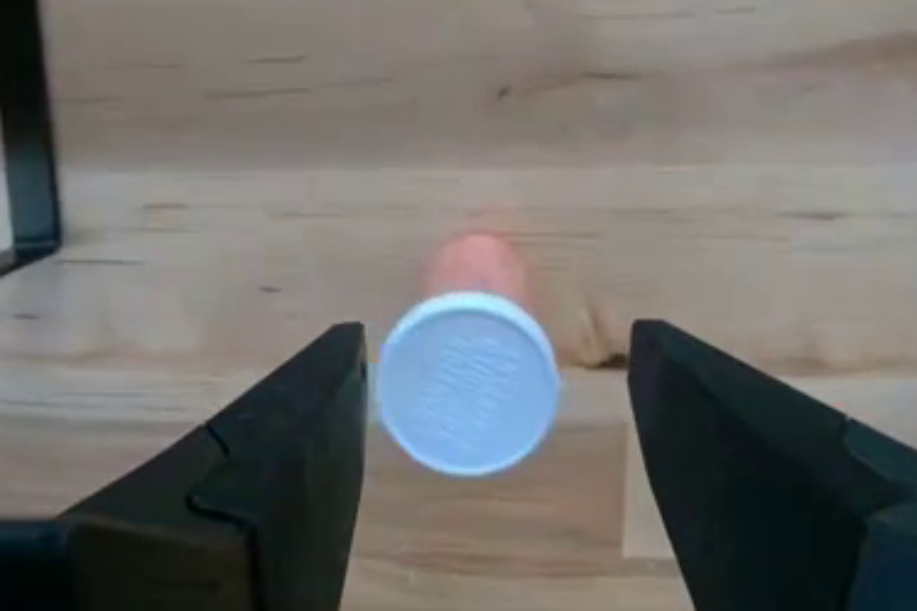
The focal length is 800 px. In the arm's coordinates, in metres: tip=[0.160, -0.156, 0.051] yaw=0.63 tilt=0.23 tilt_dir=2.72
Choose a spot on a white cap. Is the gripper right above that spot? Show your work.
White cap: at (469, 376)
Going straight down, the gripper lands at: (511, 350)
Error right in the image ~ -0.005 m
Error up in the image ~ -0.004 m
Image right, in the arm's axes = (cos(yaw), sin(yaw)) = (cos(0.63), sin(0.63)) = (0.808, 0.589)
Image up, in the arm's axes = (-sin(yaw), cos(yaw)) = (-0.589, 0.808)
Move = error right * image right + error up * image up = -0.005 * (0.808, 0.589) + (-0.004) * (-0.589, 0.808) = (-0.002, -0.006) m
Target = tip + move = (0.160, -0.156) + (-0.002, -0.006) = (0.158, -0.162) m
Distance to move = sqrt((-0.002)**2 + (-0.006)**2) = 0.006 m
Lined up (within 0.02 m)? 0.006 < 0.02, so yes
